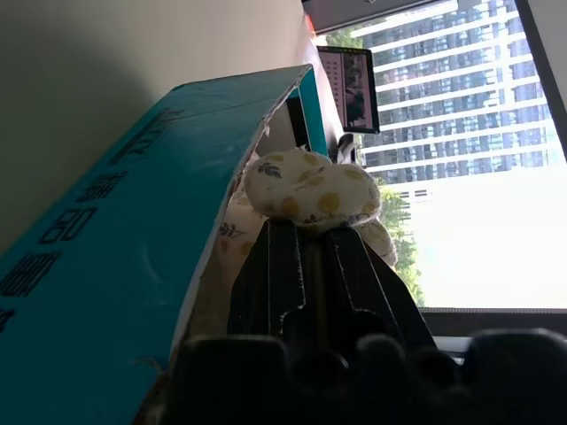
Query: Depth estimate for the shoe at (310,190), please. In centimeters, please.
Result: I'd say 8.5 centimeters.
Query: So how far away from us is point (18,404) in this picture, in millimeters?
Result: Roughly 76 millimeters.
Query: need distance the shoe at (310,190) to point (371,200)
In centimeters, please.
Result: About 1.5 centimeters, straight-line.
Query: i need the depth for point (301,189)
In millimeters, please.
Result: It's about 86 millimeters away.
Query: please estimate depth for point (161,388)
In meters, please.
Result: 0.067 meters, roughly.
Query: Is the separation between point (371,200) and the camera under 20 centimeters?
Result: Yes.
